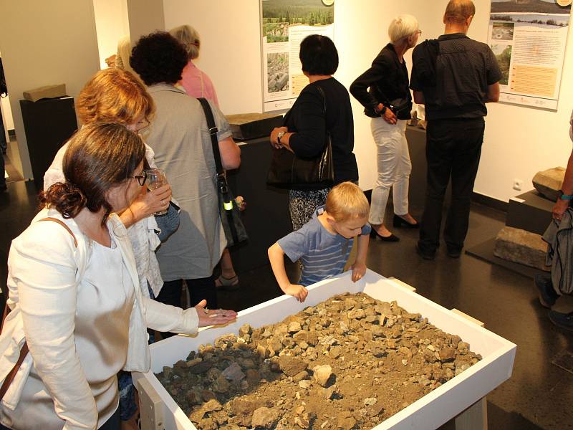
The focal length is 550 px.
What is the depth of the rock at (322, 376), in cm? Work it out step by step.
Edge pixels: (323, 364), (323, 386)
True size ~ 8.0 cm
Size in the image = 386 - 364 = 22 px
Distance = focal length * true size / size in the image = 550 * 8.0 / 22 = 200.0 cm
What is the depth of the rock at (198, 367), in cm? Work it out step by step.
Edge pixels: (189, 371), (211, 363)
True size ~ 8.8 cm
Size in the image = sqrt((211 - 189)**2 + (371 - 363)**2) = 23 px
Distance = focal length * true size / size in the image = 550 * 8.8 / 23 = 210.4 cm
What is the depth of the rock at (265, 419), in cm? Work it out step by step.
Edge pixels: (251, 418), (279, 418)
True size ~ 9.1 cm
Size in the image = 279 - 251 = 28 px
Distance = focal length * true size / size in the image = 550 * 9.1 / 28 = 178.8 cm
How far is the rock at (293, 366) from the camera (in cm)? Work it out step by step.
Edge pixels: (279, 365), (307, 365)
True size ~ 10.9 cm
Size in the image = 307 - 279 = 28 px
Distance = focal length * true size / size in the image = 550 * 10.9 / 28 = 214.1 cm
